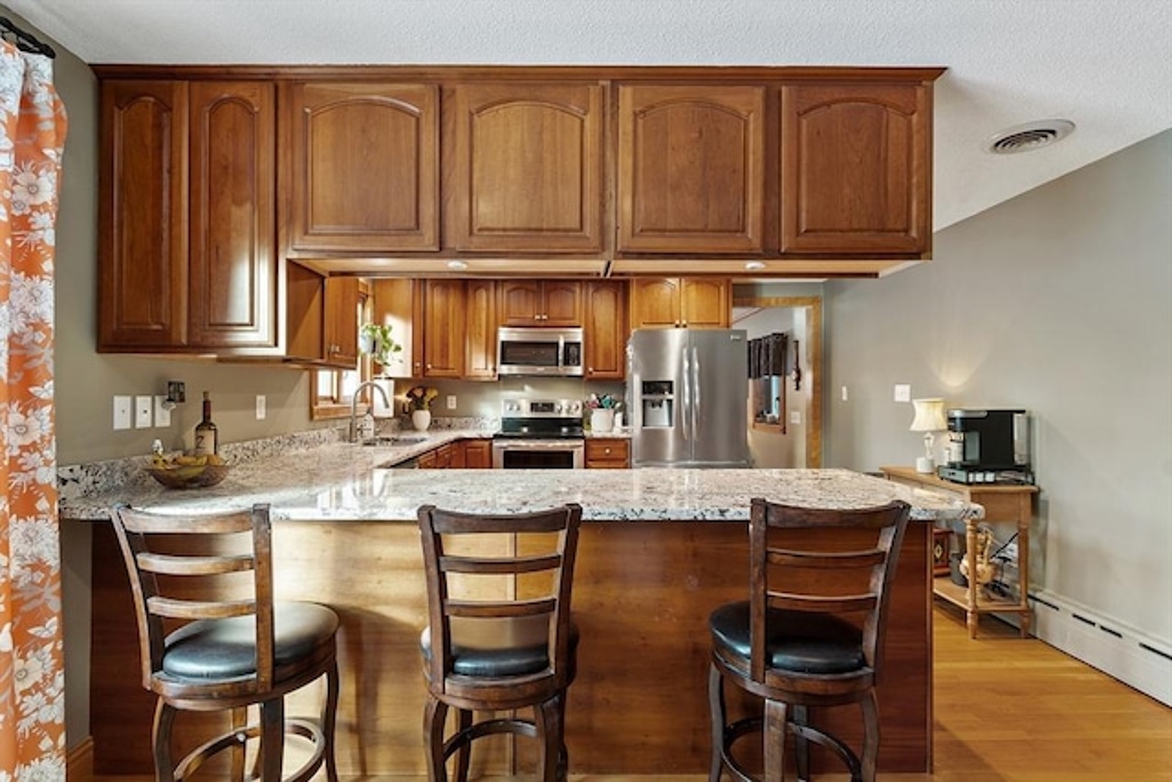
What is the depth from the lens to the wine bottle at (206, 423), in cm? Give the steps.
Opposite edges: (206, 391), (206, 456)
Physical size across the view ≈ 25.2 cm
Apparent size = 456 − 391 = 65 px
Focal length ≈ 600 px
Distance = focal length × physical size / apparent size = 600 × 25.2 / 65 = 232.6 cm
